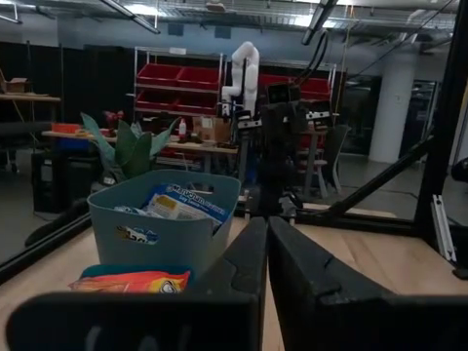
How far forward is the orange-yellow Maruchan packet at (139, 282), measured from the fingertips along where the gripper points? Answer in inches. A rough figure will do. Answer: approximately 7 in
Before grasping the orange-yellow Maruchan packet at (139, 282), what lateral and vertical alignment move is needed? Answer in inches. A rough figure will do. Answer: 5 in to the left / 6 in down
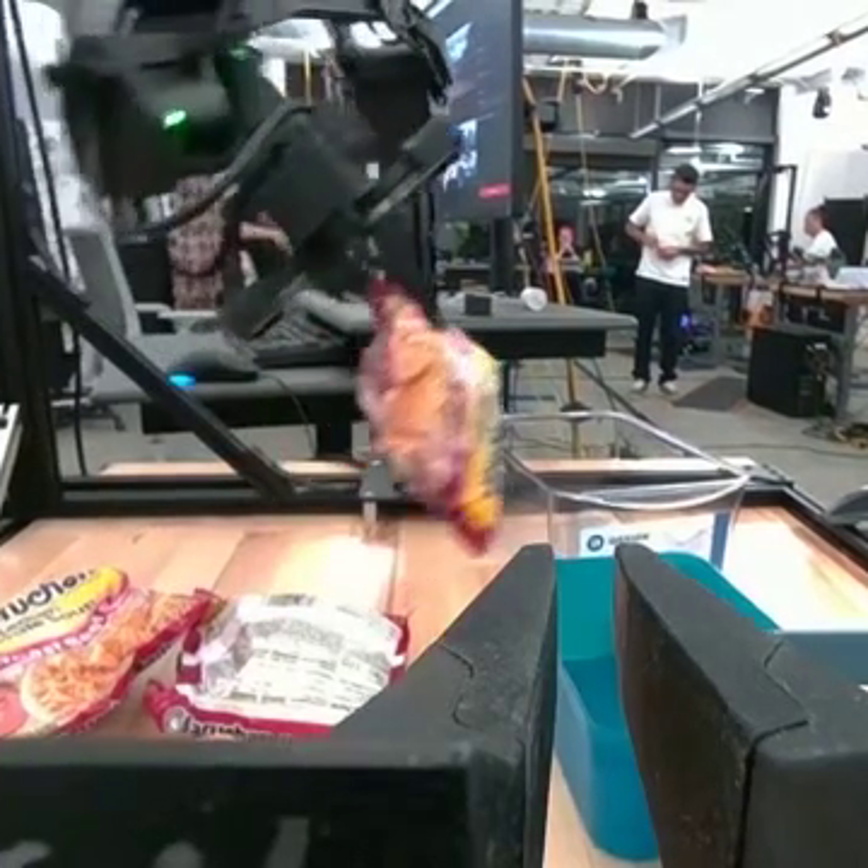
How far forward is the orange-yellow Maruchan packet at (32, 673), measured from the fingertips along where the gripper points? Answer in inches. A rough figure will do. Answer: approximately 8 in
Before grasping the orange-yellow Maruchan packet at (32, 673), what lateral and vertical alignment move is needed? Answer in inches. A rough figure will do. Answer: 10 in to the left / 7 in down
